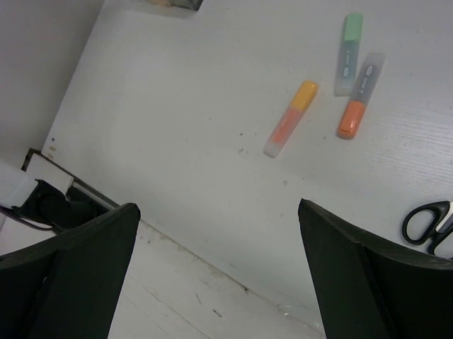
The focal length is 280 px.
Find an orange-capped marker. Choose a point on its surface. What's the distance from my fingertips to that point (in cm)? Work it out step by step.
Where the fingertips would meet: at (217, 207), depth ~ 14.9 cm
Orange-capped marker: at (373, 63), depth ~ 37.3 cm
Forward = object depth - fingertip depth = 37.3 - 14.9 = 22.4 cm
Right of the fingertips ~ 20.1 cm
Down from the fingertips ~ -16.4 cm
Straight-line distance = sqrt(forward**2 + right**2 + down**2) = sqrt(22.4**2 + 20.1**2 + (-16.4)**2) = 34.3 cm
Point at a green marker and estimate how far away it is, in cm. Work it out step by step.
Location: (348, 56)
Edges: (339, 53), (358, 55)
Apparent size = sqrt((358 - 339)**2 + (55 - 53)**2) = 19 px
Physical size ~ 2.7 cm
Distance from the camera = focal length * physical size / apparent size = 280 * 2.7 / 19 = 39.8 cm
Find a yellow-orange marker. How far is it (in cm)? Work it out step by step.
Location: (302, 99)
Edges: (268, 155), (313, 82)
Apparent size = sqrt((313 - 268)**2 + (155 - 82)**2) = 86 px
Physical size ~ 12.2 cm
Distance from the camera = focal length * physical size / apparent size = 280 * 12.2 / 86 = 39.7 cm
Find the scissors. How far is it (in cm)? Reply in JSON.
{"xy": [439, 229], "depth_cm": 30.6}
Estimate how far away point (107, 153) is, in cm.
59.0
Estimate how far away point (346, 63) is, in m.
0.384
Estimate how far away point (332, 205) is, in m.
0.366
